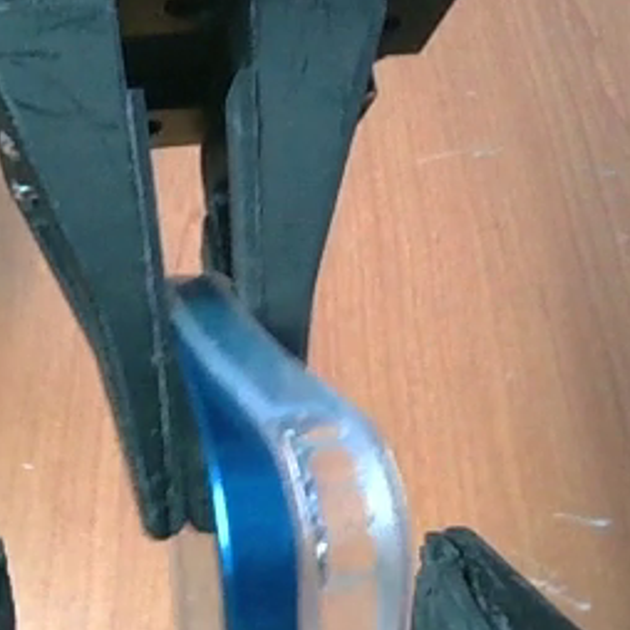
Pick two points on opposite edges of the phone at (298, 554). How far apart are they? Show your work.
Physical size ≈ 1.9 cm
Opposite edges: (220, 564), (409, 540)
Size in pixels = √((409 − 220)² + (564 − 540)²) = 191 px
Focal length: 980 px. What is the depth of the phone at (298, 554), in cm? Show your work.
Depth = focal length × physical size ÷ size in pixels = 980 × 1.9 ÷ 191 = 9.7 cm
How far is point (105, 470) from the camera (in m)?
0.392
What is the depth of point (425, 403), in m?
0.391
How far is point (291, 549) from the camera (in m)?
0.093
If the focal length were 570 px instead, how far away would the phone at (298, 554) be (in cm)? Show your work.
Depth = focal length × physical size ÷ size in pixels = 570 × 1.9 ÷ 191 = 5.7 cm
